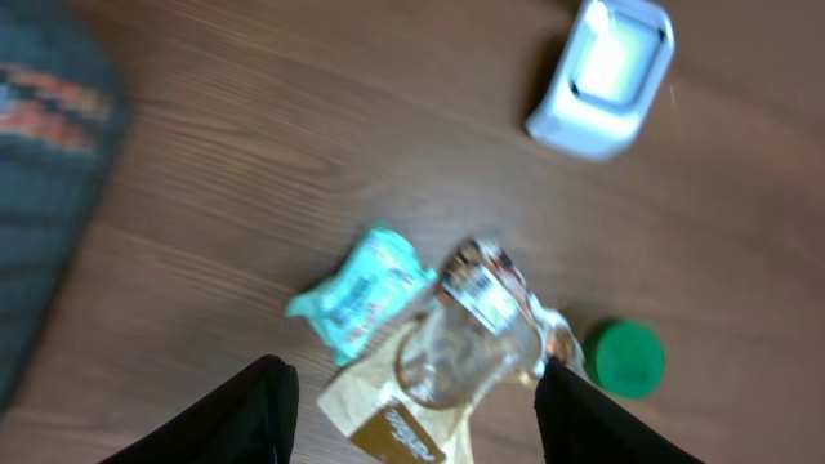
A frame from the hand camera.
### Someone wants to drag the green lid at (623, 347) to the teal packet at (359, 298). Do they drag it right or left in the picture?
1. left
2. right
1. left

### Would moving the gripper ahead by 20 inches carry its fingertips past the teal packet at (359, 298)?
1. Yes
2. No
1. Yes

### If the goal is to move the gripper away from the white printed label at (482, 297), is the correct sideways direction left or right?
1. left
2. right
1. left

